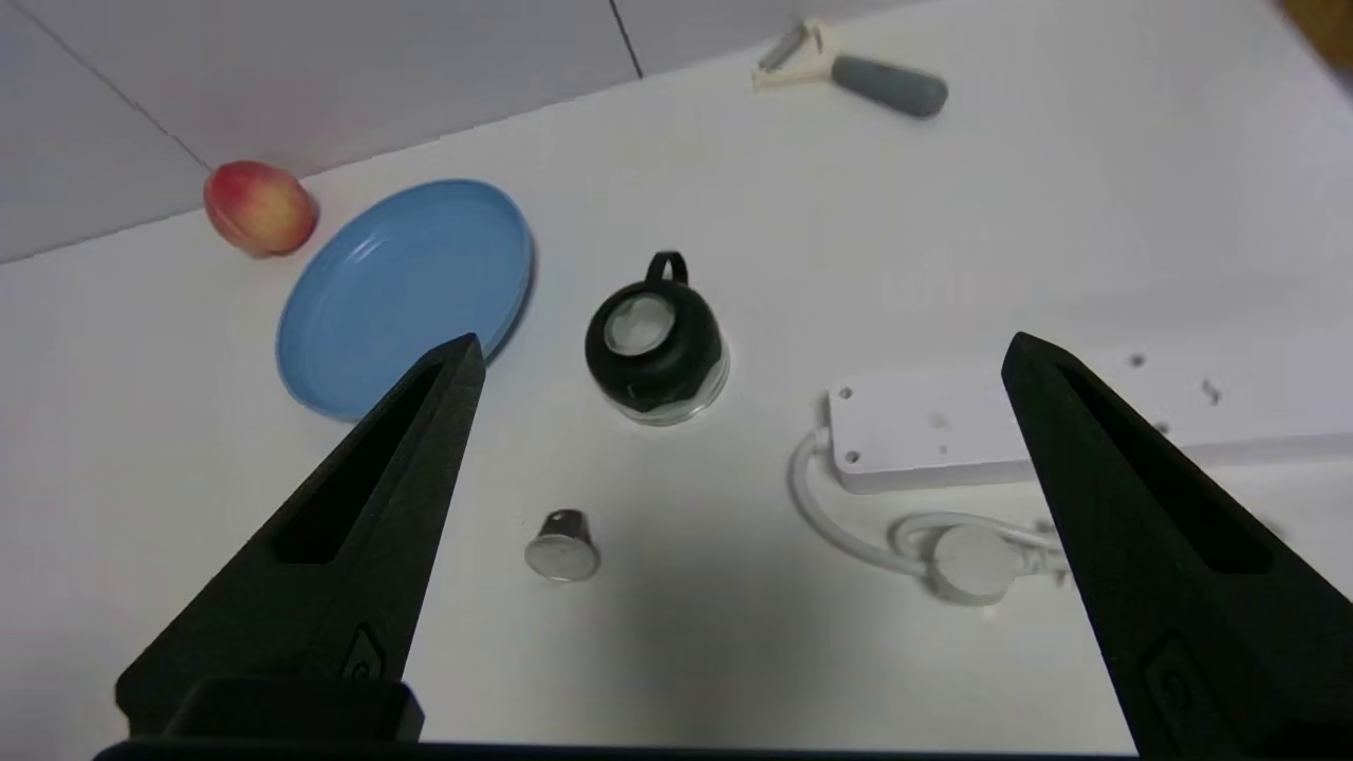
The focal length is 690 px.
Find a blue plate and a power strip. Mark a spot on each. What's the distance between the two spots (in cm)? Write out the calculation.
Blue plate: pixel (407, 291), depth ≈ 50.7 cm
Power strip: pixel (950, 428), depth ≈ 30.5 cm
Gap across the image ≈ 33.5 cm
Depth gap = 50.7 - 30.5 = 20.2 cm
Distance = √(gap across the image² + depth gap²) = √(33.5² + 20.2²) = 39.1 cm
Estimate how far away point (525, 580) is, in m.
0.369
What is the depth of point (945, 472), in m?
0.311
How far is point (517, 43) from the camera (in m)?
0.524
